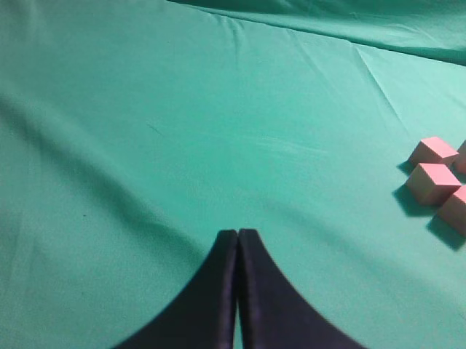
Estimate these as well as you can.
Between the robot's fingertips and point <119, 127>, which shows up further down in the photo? the robot's fingertips
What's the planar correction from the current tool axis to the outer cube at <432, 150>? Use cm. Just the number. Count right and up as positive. 20.4, -5.1
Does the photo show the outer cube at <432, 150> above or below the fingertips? above
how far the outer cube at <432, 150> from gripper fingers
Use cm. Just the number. 33.0
